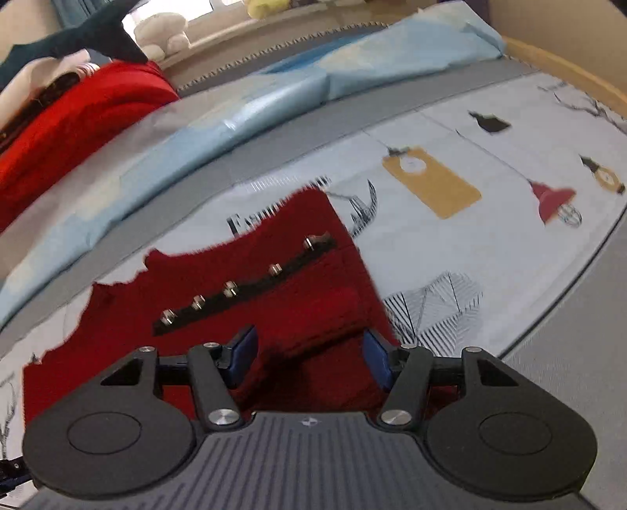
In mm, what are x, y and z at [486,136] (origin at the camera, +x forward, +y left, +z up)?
(307, -231, 166)

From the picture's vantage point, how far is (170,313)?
229mm

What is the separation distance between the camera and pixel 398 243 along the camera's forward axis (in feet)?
0.821

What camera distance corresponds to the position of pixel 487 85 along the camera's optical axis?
0.392 metres

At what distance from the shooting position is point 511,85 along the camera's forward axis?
0.380 m

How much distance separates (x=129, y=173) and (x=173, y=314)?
403 millimetres

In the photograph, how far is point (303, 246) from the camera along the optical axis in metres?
0.219

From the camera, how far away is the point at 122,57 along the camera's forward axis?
499mm

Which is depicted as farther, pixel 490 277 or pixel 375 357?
pixel 490 277

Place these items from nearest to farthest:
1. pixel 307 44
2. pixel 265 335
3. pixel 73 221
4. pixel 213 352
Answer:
pixel 213 352, pixel 265 335, pixel 73 221, pixel 307 44

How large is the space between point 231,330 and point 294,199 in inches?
4.70

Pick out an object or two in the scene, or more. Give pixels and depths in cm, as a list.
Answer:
- studded strip (243, 288): 22.1 cm

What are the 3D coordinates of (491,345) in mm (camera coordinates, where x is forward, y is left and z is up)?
(176, -131, -58)

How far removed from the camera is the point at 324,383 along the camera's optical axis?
0.146 meters

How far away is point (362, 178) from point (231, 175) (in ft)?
0.609

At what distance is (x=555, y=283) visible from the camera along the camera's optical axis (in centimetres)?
18.1

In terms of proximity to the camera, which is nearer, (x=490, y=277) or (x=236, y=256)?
(x=490, y=277)

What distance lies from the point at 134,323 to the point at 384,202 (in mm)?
281
